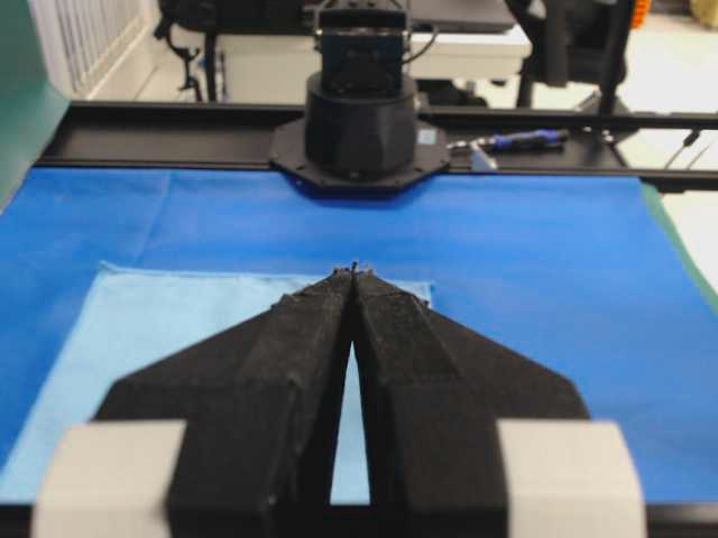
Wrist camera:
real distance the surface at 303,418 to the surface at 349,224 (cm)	58.4
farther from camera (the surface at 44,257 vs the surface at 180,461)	surface at 44,257
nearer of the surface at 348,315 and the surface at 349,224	surface at 348,315
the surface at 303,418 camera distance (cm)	9.7
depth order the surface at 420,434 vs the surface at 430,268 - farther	surface at 430,268
